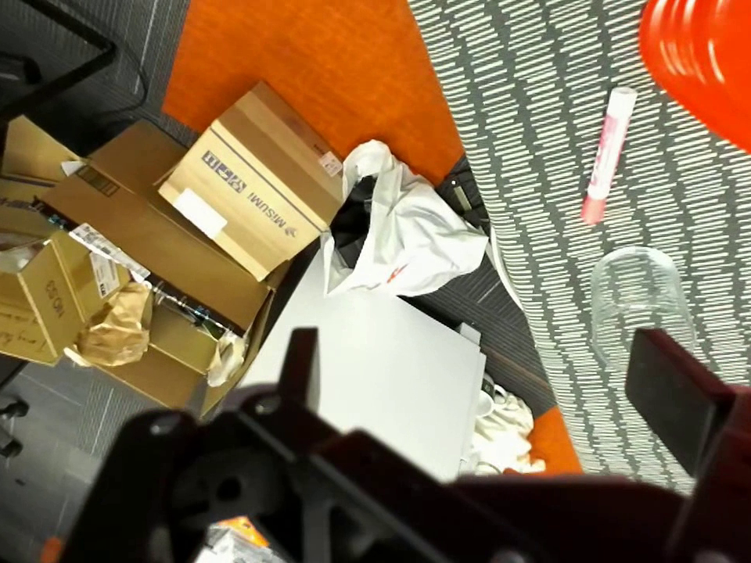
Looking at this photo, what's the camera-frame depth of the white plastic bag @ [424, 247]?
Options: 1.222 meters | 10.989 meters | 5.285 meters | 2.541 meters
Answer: 1.222 meters
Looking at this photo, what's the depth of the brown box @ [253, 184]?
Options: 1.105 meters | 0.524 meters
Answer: 1.105 meters
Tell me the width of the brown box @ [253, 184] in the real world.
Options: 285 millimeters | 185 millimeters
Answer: 285 millimeters
